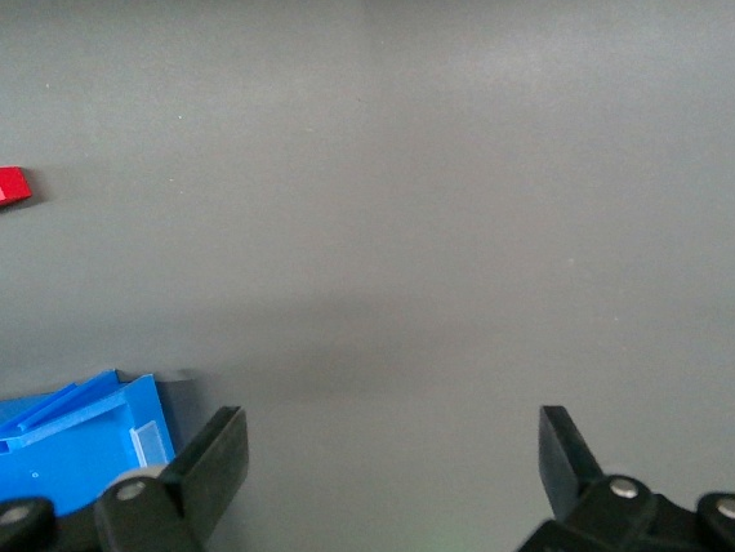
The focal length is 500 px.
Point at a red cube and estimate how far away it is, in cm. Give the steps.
Pixel: (14, 186)
Edges: (16, 167), (16, 203)
Size in pixels = 203 - 167 = 36 px
Real size: about 4.1 cm
Depth = focal length * real size / size in pixels = 500 * 4.1 / 36 = 56.9 cm
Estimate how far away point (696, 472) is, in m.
0.604
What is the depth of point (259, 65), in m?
0.525
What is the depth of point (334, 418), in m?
0.611
